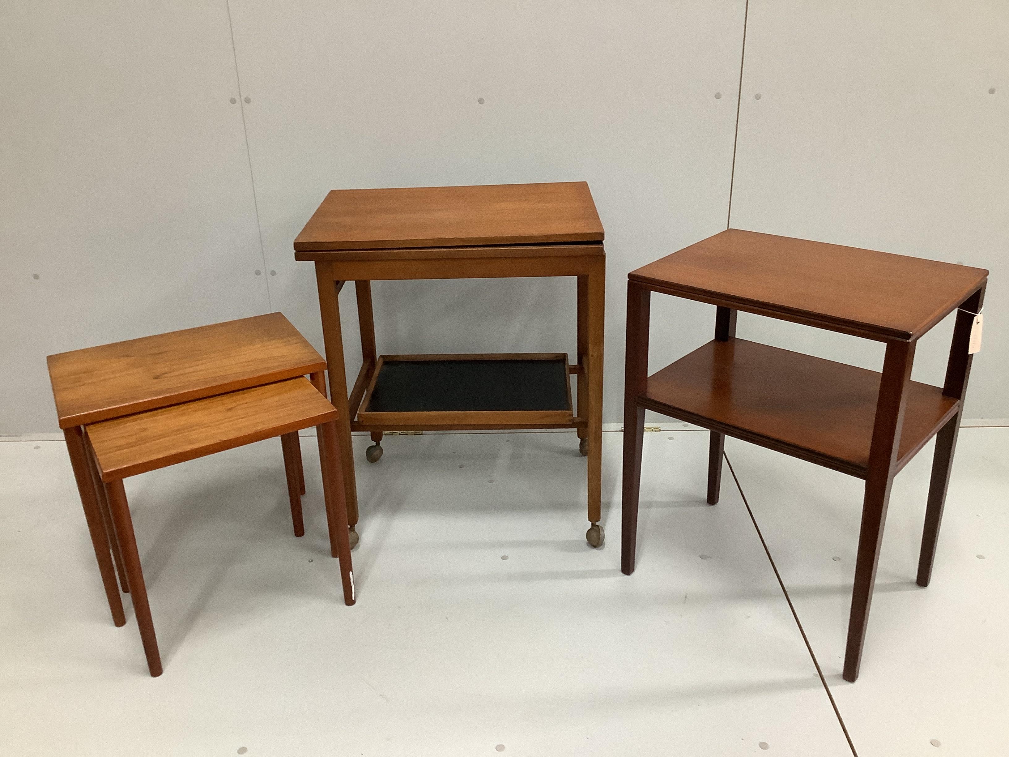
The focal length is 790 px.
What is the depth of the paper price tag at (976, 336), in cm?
145.5
